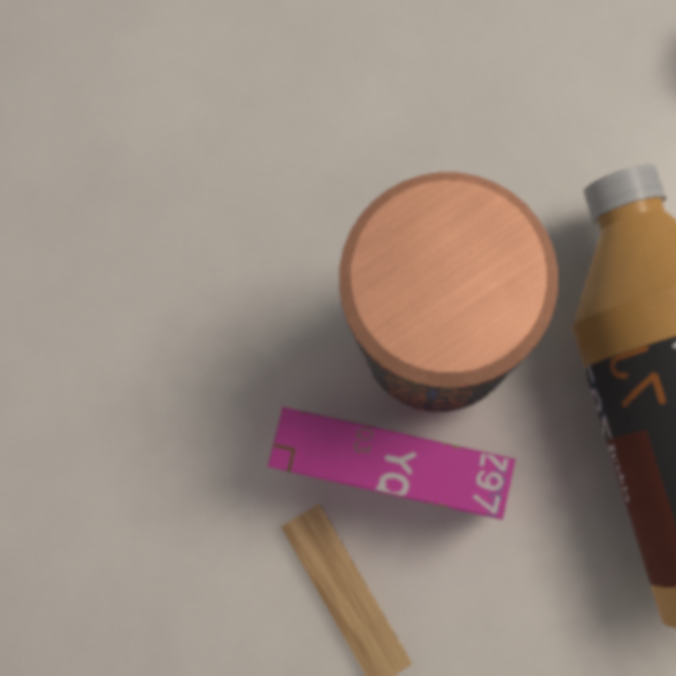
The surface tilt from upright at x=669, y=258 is 56 deg.
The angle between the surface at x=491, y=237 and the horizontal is 0 deg.
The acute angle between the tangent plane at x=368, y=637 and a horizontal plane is 0 deg.
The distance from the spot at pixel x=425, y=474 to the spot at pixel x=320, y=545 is 7 centimetres.
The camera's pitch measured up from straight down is 9 deg.
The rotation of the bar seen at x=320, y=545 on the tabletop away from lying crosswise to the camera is 60 deg.
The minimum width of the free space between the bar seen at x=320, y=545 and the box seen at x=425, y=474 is 1 centimetre.
